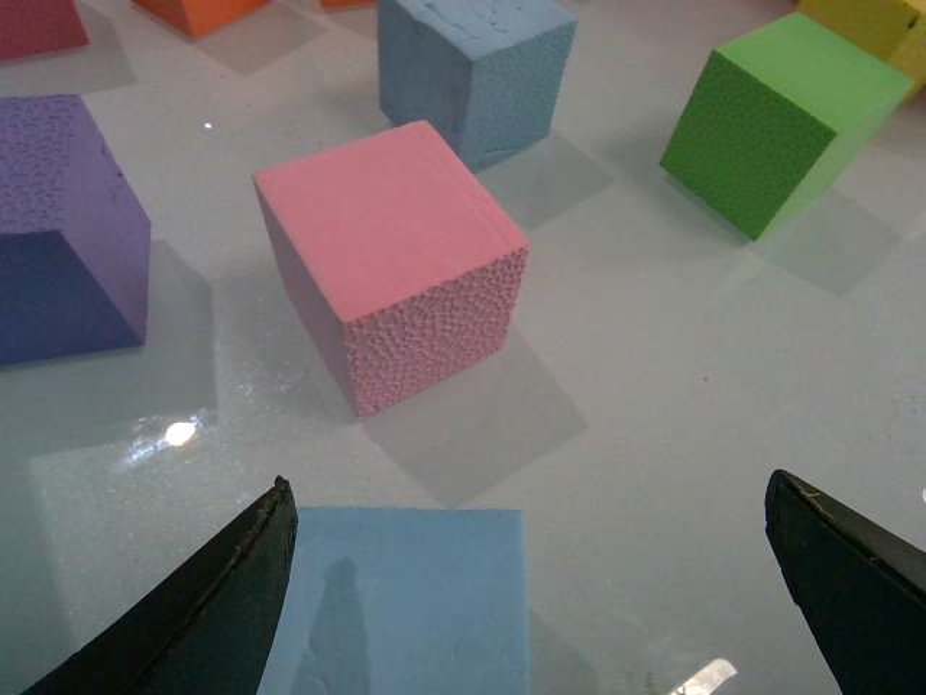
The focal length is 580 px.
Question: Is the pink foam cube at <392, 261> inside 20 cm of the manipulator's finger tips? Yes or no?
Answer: yes

